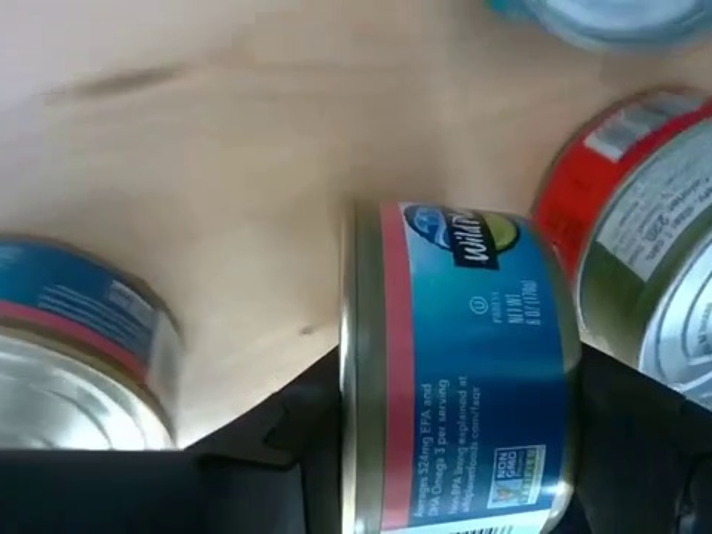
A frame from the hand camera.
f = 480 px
Taking depth into account, pixel (82,111) and pixel (478,245) are 10 centimeters apart.
Judging by eye, pixel (82,111) is 12 centimeters from the camera.
The depth of pixel (281,117) is 13 centimeters.
Between pixel (141,424) and pixel (481,340), the greater distance from the camera belongs to pixel (141,424).
In camera coordinates, pixel (300,103) has a depth of 13 centimeters.
Pixel (478,245) appears at a camera distance of 9 centimeters.
The photo places pixel (22,407) at a depth of 11 centimeters.
